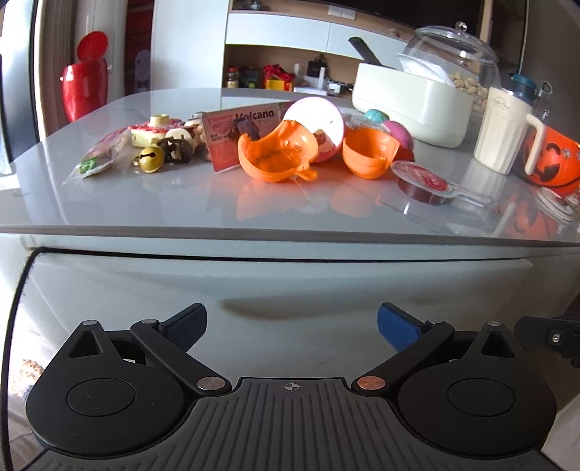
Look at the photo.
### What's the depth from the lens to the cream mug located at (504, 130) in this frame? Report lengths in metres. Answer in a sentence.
The cream mug located at (504, 130) lies at roughly 0.294 meters from the camera.

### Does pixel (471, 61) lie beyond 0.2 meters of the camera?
Yep.

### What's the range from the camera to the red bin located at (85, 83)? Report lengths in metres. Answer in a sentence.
The image puts the red bin located at (85, 83) at a depth of 0.835 meters.

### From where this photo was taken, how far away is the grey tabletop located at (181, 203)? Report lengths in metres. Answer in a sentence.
Looking through the camera, the grey tabletop located at (181, 203) is about 0.151 meters away.

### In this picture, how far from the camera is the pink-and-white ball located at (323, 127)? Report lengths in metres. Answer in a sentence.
In this image, the depth of the pink-and-white ball located at (323, 127) is roughly 0.201 meters.

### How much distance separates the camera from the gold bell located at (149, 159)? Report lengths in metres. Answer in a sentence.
The gold bell located at (149, 159) lies at roughly 0.175 meters from the camera.

